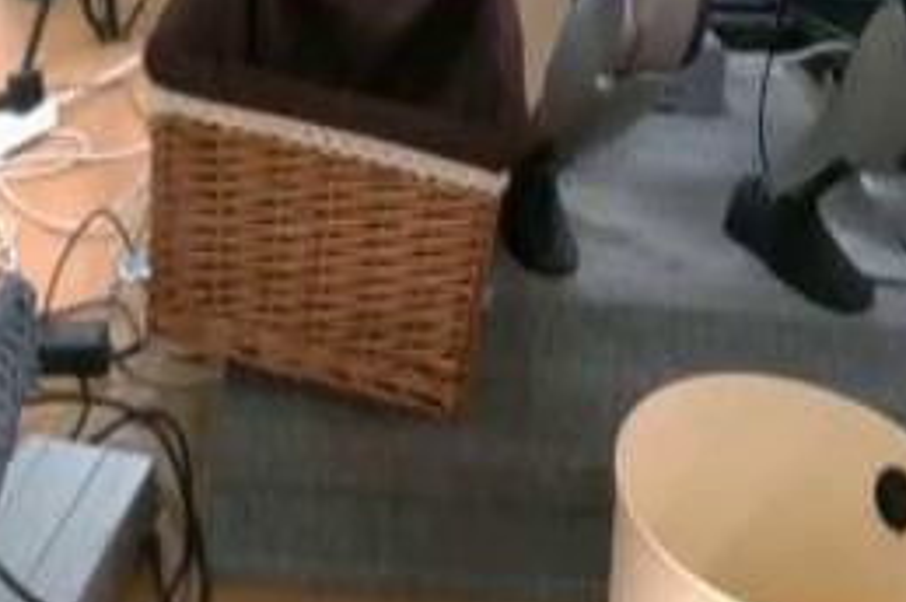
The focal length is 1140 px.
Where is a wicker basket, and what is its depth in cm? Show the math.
Position in the image: (323, 257)
Edges: (153, 217), (483, 295)
Size in the image = √((483 − 153)² + (295 − 217)²) = 339 px
Actual size ≈ 29.4 cm
Distance from the camera = focal length × actual size / size in the image = 1140 × 29.4 / 339 = 98.9 cm
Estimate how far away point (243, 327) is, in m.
1.027
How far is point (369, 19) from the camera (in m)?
1.314
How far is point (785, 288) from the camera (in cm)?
128.5
